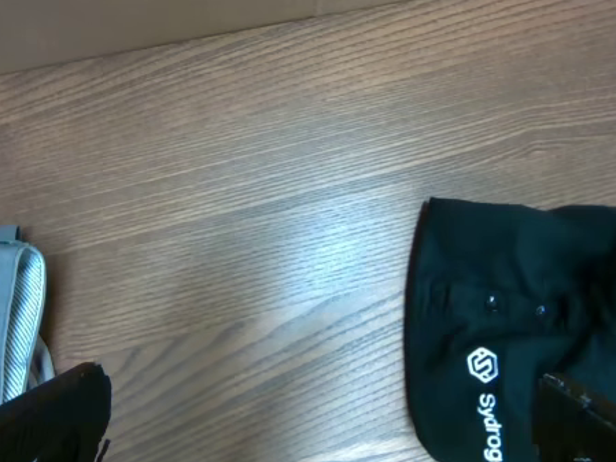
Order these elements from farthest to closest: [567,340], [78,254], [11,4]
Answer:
[78,254]
[567,340]
[11,4]

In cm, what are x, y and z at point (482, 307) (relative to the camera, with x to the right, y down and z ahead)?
(14.2, 6.3, 35.7)

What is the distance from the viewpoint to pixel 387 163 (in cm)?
39.8

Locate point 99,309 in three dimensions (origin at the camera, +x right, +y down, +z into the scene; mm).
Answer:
(-168, 63, 364)

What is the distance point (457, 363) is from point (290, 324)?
0.450 ft

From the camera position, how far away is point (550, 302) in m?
0.358

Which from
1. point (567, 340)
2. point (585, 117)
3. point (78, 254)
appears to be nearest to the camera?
point (567, 340)

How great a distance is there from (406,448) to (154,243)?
26.8 cm

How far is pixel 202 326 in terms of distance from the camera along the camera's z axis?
0.366 metres

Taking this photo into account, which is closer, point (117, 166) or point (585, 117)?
point (117, 166)

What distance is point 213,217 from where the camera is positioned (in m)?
0.381

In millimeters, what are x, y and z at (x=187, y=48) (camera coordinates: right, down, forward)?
(-108, -164, 404)

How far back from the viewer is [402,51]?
417 millimetres

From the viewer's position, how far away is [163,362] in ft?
1.181

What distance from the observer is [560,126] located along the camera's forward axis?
415mm

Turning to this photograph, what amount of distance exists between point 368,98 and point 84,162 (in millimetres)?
254

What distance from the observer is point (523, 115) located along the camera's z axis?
414mm

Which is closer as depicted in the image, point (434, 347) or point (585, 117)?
point (434, 347)

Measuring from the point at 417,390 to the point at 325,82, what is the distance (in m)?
0.278

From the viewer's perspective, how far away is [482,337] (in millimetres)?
349

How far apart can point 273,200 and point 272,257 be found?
49mm

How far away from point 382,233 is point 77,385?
0.323 meters

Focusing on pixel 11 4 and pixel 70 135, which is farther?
pixel 70 135
